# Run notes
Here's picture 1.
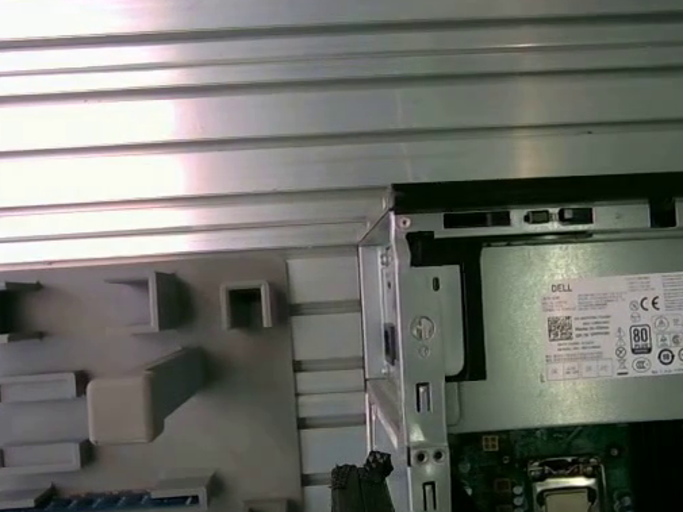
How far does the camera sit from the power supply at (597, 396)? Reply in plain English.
That's 22.2 cm.
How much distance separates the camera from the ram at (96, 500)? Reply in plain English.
Roughly 33.9 cm.
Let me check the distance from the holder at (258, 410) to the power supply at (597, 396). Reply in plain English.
Somewhere around 22.0 cm.
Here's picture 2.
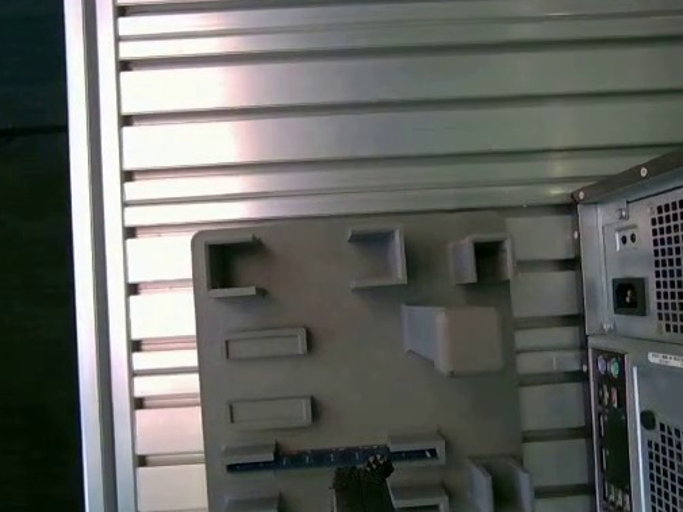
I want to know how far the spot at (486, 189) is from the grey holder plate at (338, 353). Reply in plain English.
15.5 cm or so.
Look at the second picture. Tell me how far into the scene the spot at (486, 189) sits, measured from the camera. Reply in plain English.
Depth: 38.6 cm.
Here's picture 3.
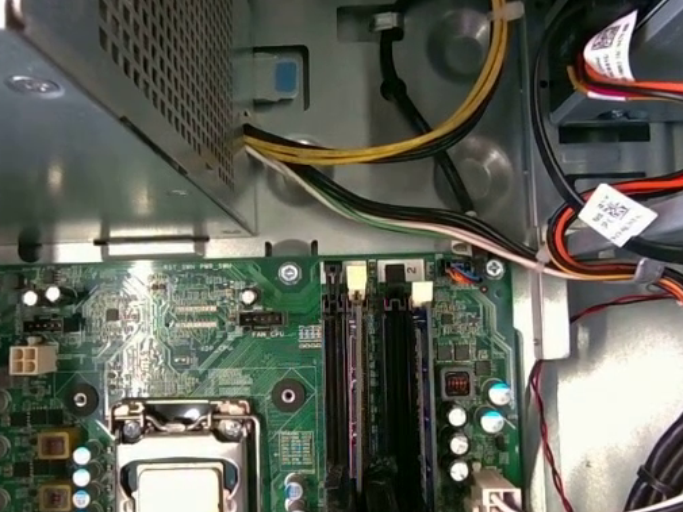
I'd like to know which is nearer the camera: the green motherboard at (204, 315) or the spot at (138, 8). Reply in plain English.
The spot at (138, 8) is closest.
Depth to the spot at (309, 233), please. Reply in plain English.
About 20.3 cm from the camera.
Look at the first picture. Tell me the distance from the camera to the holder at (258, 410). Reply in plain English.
It's 36.3 cm away.
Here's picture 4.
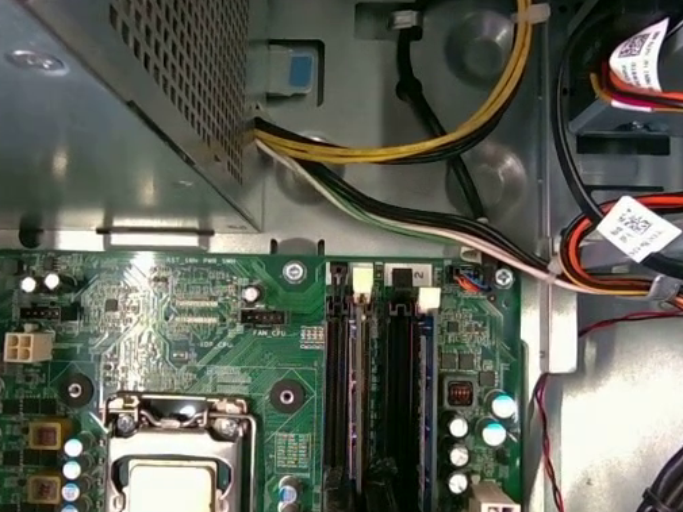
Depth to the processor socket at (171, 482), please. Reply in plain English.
Somewhere near 17.4 cm.
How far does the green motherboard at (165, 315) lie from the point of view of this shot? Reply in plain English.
Its depth is about 18.6 cm.
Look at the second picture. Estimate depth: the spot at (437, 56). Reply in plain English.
About 39.1 cm from the camera.
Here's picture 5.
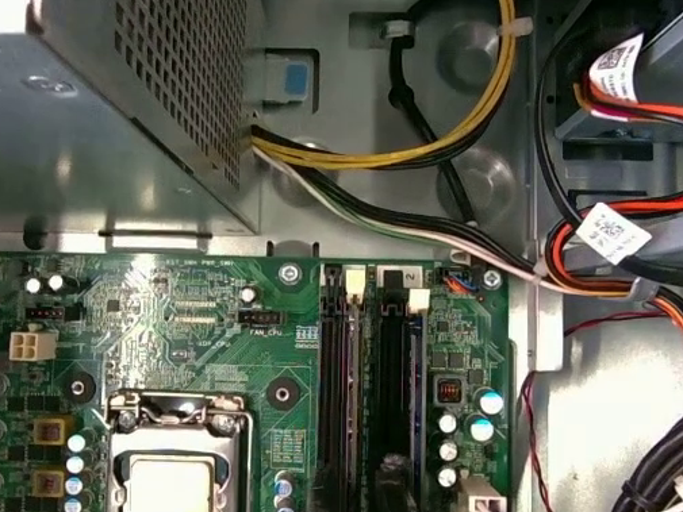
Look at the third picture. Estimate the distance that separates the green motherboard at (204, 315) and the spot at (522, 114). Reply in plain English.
Close to 14.0 cm.
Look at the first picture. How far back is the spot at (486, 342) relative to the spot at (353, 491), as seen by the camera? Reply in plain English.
Depth difference is 7.4 cm.
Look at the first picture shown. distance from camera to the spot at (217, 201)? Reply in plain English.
Maybe 37.7 cm.
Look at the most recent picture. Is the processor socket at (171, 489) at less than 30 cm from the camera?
Yes.
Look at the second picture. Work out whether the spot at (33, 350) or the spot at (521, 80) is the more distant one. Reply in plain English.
The spot at (33, 350) is the farther one.
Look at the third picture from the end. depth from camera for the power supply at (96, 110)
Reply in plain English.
Looks like 7.5 cm.
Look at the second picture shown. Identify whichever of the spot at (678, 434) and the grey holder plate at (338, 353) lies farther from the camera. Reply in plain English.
The grey holder plate at (338, 353) is farther.
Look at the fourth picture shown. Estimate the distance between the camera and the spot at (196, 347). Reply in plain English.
I'd estimate 18.5 cm.
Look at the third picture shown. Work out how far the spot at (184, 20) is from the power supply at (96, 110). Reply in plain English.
Roughly 5.2 cm.
